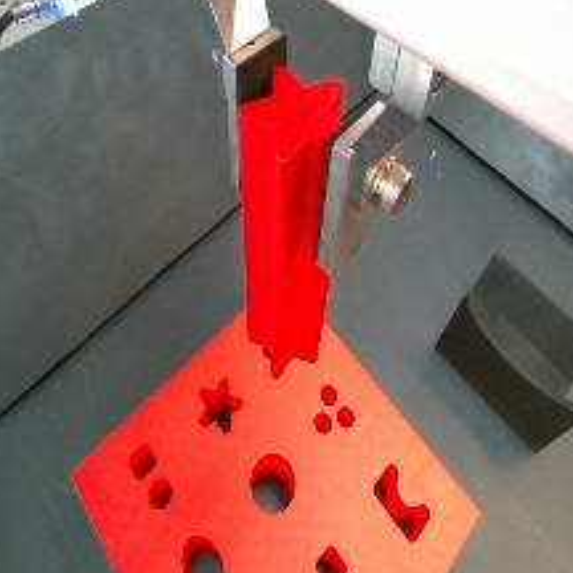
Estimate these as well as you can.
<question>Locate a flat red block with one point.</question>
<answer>(176, 478)</answer>
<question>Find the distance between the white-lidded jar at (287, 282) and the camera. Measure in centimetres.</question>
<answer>Not in view.</answer>
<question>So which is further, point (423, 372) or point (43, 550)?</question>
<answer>point (423, 372)</answer>
